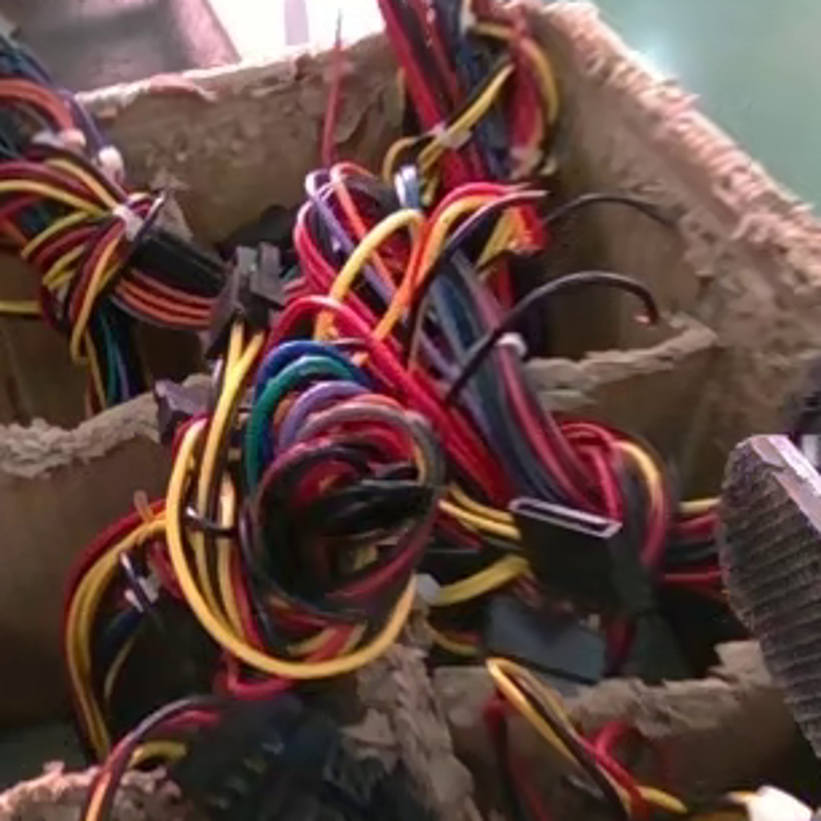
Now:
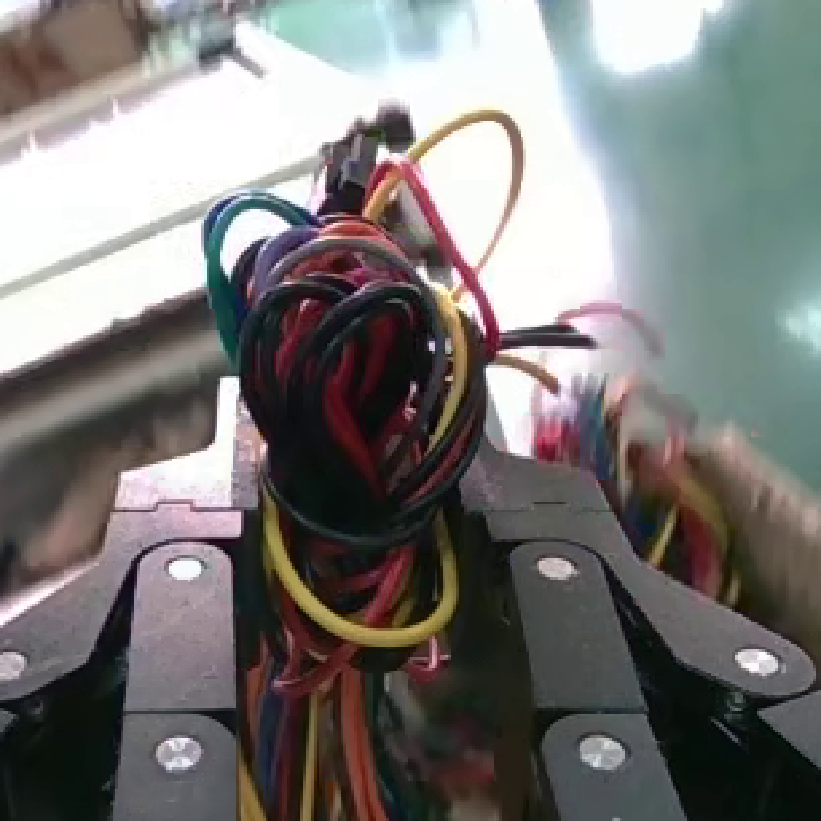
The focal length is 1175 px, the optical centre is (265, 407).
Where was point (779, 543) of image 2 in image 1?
[610, 111]
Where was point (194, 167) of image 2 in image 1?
out of view
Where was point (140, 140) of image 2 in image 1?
out of view
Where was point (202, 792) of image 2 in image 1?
on the gripper
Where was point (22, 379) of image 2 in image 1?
out of view
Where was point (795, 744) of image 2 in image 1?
on the gripper
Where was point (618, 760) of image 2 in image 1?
on the gripper
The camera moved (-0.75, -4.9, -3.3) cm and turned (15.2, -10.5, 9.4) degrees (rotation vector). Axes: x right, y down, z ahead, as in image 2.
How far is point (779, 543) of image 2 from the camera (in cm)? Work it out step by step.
Match in image 1: (610, 111)
Lens distortion: small
With the camera's turn undone = (610, 111) rotated by (-15.2, 10.5, -9.4) degrees = (811, 347)
Parallax in y = 347 - 543 = -196 px
Pixels from centre = 347 - 407 = -60 px
Depth = (focal length · move down - pixels from centre · move ahead) / parallax = (1175 · (-4.9) - (-60) · (-3.3)) / (-196) = (-5757.5 - 198) / (-196) = -5955.5 / (-196) = 30.4 cm
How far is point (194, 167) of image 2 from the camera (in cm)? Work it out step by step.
Match in image 1: out of view, so can't triangulate
Depth ≈ 109.1 cm
